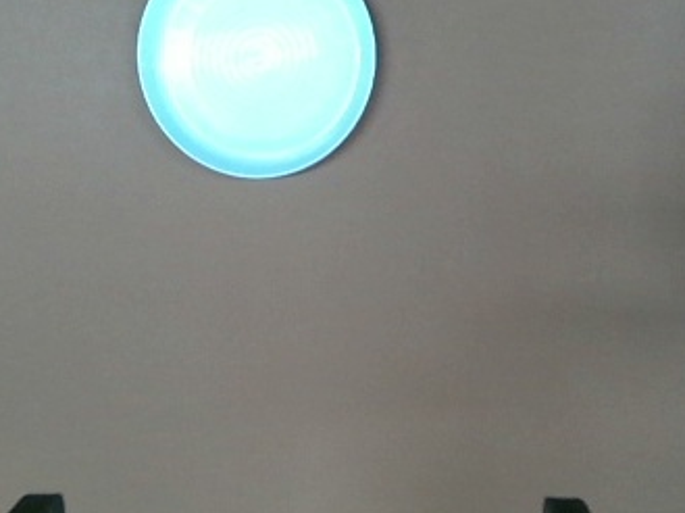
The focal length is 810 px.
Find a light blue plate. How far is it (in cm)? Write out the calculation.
Pixel: (257, 40)
Edges: (138, 54), (375, 54)
Size in pixels = 375 − 138 = 237 px
Actual size ≈ 18.5 cm
Depth = focal length × actual size / size in pixels = 810 × 18.5 / 237 = 63.2 cm
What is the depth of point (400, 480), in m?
0.685
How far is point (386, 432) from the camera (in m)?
0.679
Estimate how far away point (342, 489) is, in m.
0.690
